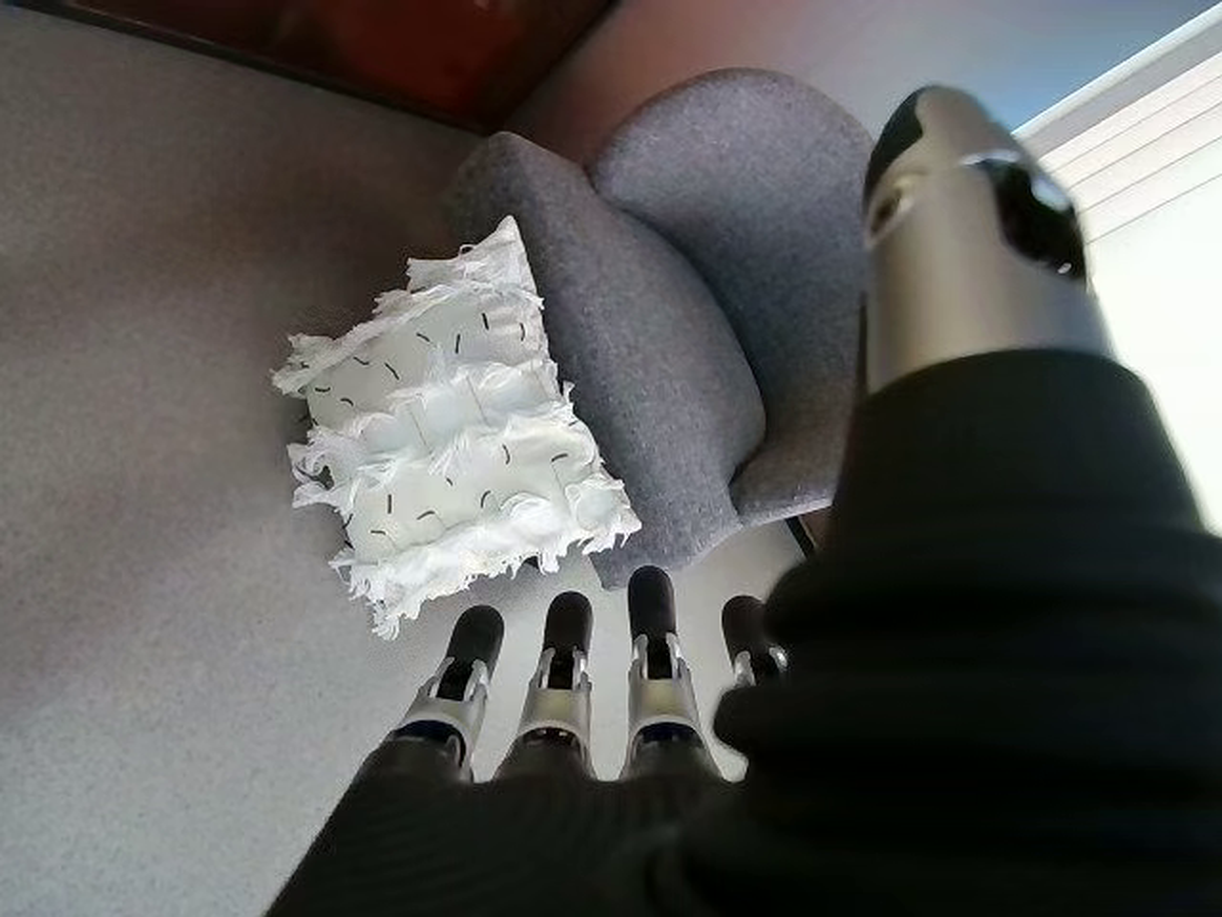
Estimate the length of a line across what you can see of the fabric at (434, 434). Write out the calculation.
Physical size ≈ 37.0 cm
Endpoints: (378, 299), (492, 574)
Size in the image = √((492 - 378)² + (574 - 299)²) = 298 px
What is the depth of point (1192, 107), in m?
1.389
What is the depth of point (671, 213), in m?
1.000
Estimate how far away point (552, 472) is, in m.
0.651
